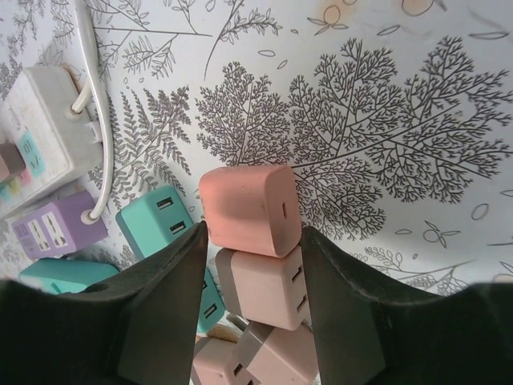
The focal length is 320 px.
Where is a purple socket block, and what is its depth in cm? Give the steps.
Pixel: (54, 230)
Edges: (48, 203), (70, 252)
Span in pixels = √((70 - 48)² + (252 - 203)²) = 54 px
True span ≈ 4.7 cm
Distance = focal length × true span / span in pixels = 320 × 4.7 / 54 = 27.9 cm
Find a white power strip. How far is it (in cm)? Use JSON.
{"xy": [59, 146], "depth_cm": 22.6}
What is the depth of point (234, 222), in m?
0.152
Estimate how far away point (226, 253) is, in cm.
16.9
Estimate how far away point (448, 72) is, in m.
0.108
